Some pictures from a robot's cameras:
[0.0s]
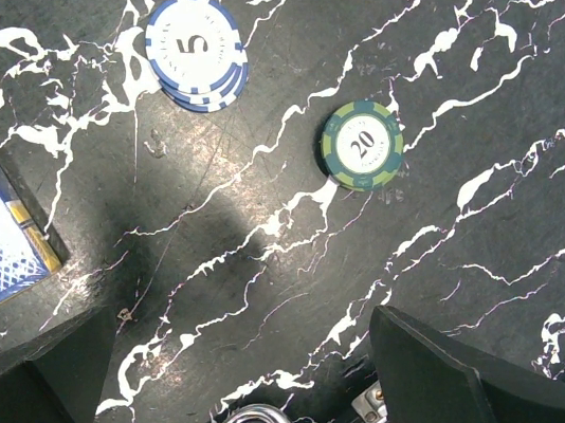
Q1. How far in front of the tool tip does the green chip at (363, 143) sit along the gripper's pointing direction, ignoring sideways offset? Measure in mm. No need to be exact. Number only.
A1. 96

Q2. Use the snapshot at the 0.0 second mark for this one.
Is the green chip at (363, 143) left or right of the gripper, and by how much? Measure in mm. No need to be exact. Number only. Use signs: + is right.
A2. 57

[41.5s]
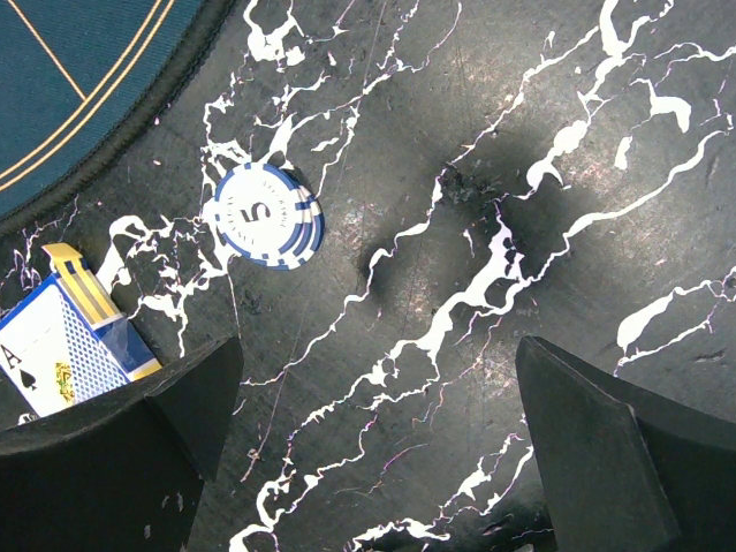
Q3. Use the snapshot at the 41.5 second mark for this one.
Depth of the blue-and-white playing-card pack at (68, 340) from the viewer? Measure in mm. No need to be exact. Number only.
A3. 234

